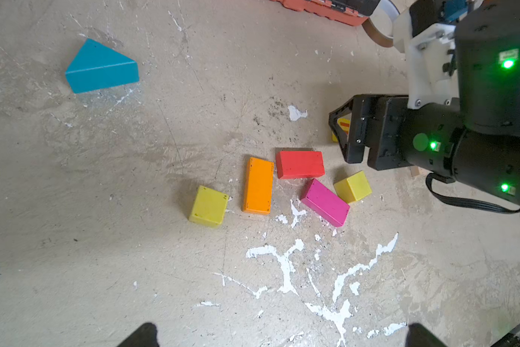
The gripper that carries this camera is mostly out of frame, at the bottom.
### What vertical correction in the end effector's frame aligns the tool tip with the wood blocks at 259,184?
It's 2.8 centimeters down.

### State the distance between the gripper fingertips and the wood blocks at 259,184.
19.9 centimeters from the fingertips.

